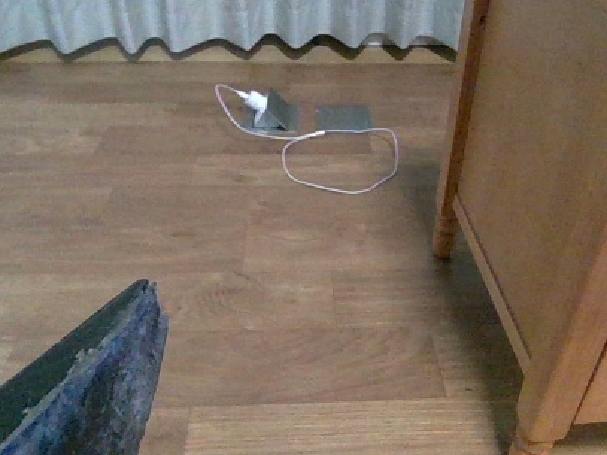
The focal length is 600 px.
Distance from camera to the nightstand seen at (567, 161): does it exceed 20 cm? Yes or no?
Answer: Yes
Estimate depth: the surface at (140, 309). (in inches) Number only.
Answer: 3.7
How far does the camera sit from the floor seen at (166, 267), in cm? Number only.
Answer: 95.5
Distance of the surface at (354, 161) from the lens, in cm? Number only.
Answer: 121.7
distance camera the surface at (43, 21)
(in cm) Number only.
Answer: 158.3
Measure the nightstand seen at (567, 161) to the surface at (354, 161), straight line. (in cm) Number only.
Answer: 76.4
